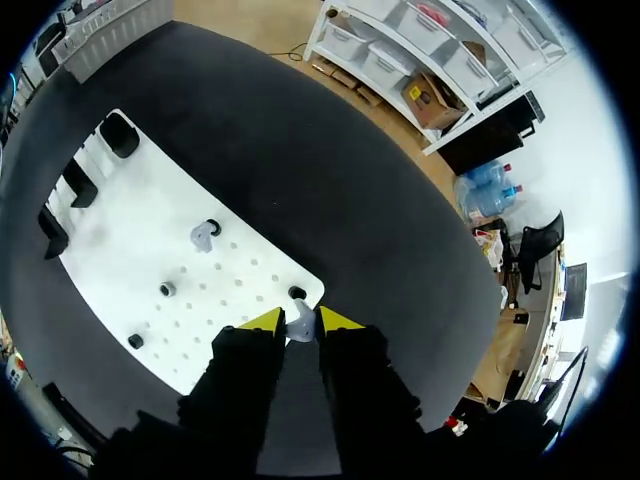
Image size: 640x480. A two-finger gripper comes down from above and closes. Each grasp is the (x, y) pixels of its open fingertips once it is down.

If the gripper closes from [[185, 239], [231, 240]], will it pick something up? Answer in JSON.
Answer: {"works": true}

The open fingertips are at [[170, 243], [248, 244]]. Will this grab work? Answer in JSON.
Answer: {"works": true}

